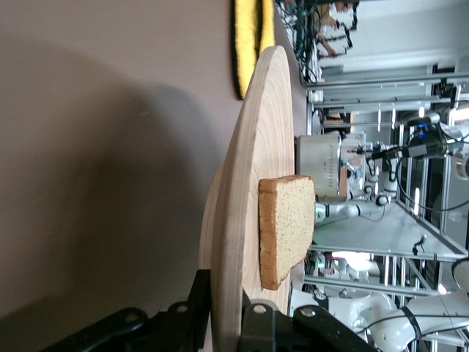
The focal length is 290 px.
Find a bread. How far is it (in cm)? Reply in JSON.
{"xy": [287, 198], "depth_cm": 29.2}
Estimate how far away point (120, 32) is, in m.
0.191
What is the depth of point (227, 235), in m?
0.105
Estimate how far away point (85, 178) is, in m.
0.166
